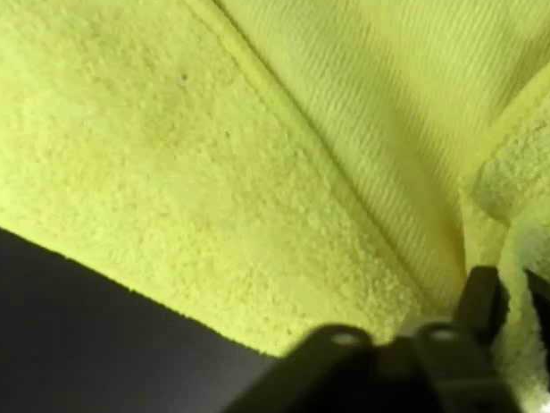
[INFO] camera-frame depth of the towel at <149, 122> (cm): 23.4
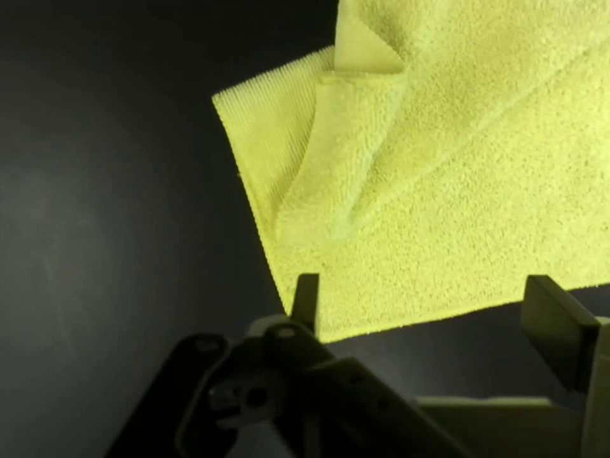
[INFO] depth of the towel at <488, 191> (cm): 23.6
